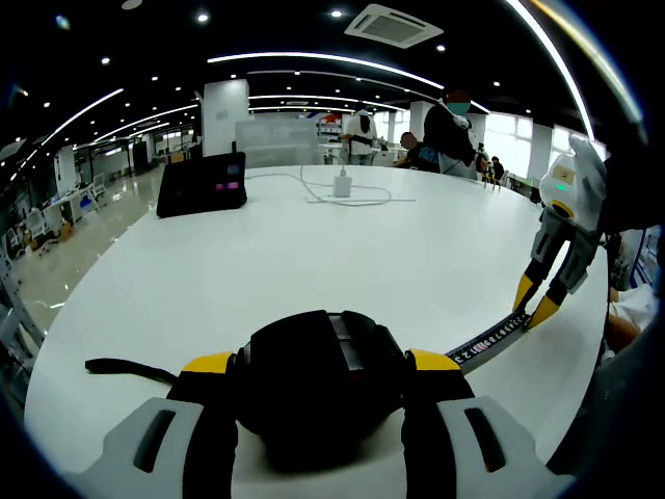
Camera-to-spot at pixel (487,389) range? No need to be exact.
12 centimetres

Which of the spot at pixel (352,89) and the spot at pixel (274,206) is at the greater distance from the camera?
the spot at pixel (352,89)

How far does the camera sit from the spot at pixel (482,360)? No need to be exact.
15 centimetres

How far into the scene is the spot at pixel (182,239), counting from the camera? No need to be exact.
33 centimetres

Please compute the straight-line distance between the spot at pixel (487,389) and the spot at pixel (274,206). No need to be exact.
49 centimetres

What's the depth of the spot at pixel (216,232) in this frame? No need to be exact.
36 centimetres

